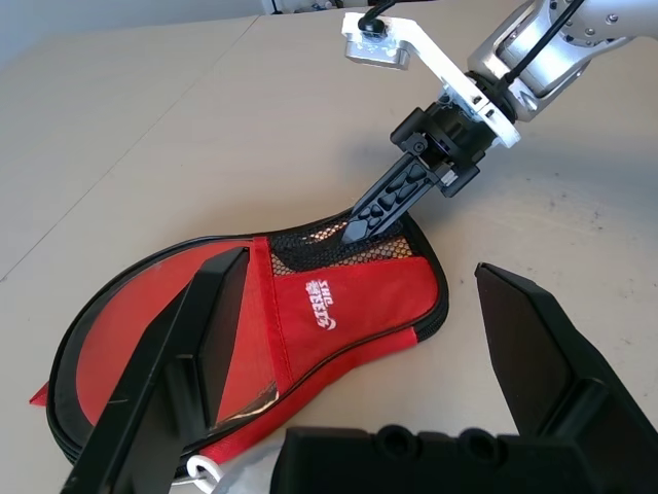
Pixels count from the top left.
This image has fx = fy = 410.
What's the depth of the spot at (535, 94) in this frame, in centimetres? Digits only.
26.0

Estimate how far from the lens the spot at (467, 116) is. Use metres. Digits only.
0.257

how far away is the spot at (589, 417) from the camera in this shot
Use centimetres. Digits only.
7.9

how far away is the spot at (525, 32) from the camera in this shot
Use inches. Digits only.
9.8

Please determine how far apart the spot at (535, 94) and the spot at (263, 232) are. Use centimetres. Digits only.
23.1

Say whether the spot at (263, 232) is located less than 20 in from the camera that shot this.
yep

